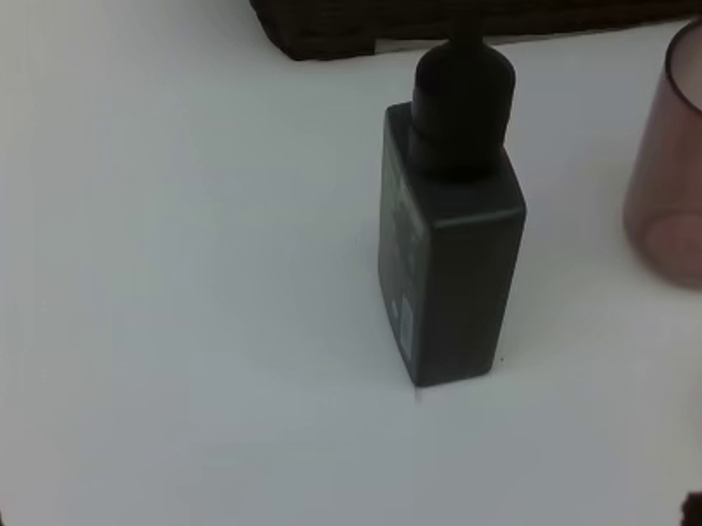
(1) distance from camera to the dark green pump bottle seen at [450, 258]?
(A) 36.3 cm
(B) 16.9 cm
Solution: A
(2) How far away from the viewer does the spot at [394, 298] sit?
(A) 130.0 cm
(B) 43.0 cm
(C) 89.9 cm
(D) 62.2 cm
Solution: B
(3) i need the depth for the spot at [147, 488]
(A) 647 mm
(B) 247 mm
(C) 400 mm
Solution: C
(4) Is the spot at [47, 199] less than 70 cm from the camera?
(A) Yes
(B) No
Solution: A
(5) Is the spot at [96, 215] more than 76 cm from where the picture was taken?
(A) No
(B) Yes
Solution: A
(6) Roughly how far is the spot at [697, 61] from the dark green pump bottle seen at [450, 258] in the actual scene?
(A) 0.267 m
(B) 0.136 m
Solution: B
